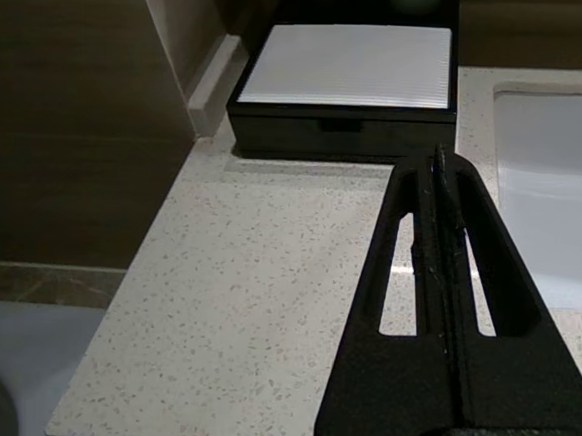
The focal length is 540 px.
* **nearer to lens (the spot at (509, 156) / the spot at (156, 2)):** the spot at (156, 2)
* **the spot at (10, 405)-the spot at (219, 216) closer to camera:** the spot at (219, 216)
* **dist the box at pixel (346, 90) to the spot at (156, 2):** 7.3 inches
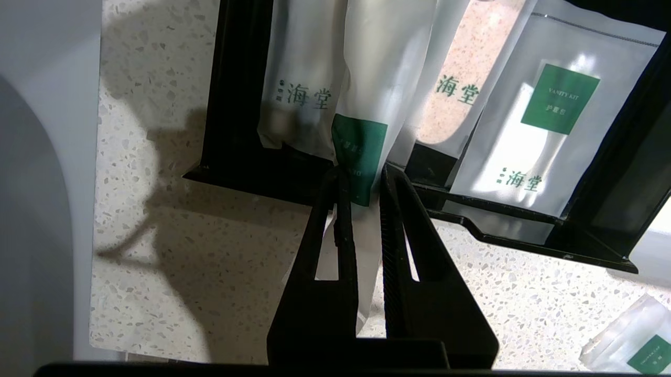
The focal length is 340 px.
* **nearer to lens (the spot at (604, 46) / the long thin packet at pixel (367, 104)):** the long thin packet at pixel (367, 104)
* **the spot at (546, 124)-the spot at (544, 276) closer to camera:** the spot at (546, 124)
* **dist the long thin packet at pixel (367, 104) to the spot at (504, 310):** 7.7 inches
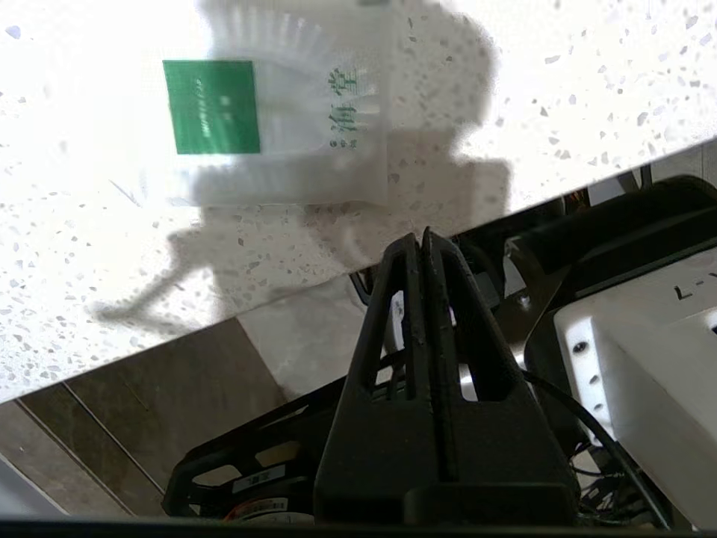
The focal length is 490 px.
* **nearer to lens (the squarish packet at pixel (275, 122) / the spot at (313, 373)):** the squarish packet at pixel (275, 122)
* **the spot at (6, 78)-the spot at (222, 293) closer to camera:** the spot at (6, 78)
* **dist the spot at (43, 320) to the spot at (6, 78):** 3.7 inches
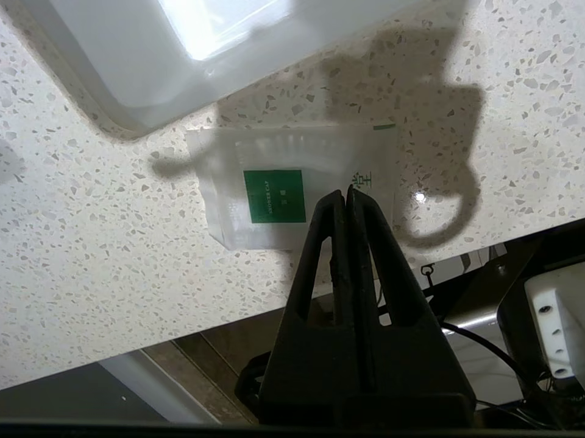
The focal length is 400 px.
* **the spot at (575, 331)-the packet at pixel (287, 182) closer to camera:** the packet at pixel (287, 182)
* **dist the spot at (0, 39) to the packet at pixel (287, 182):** 5.5 inches
